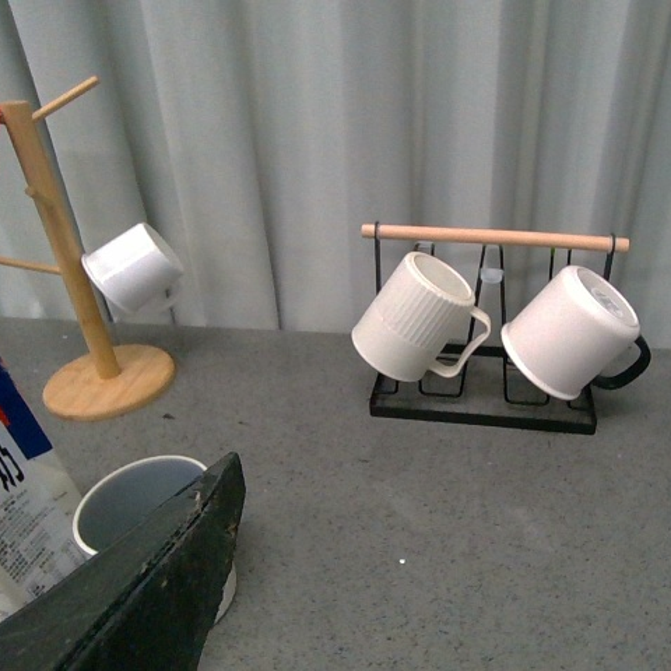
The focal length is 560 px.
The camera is 13.9 inches above the table.
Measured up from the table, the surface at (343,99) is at 10.9 inches.
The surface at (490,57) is 12.5 inches above the table.
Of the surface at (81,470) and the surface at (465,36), the surface at (465,36) is higher.
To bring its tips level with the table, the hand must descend 11.1 inches.
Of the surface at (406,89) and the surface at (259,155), the surface at (259,155) is lower.
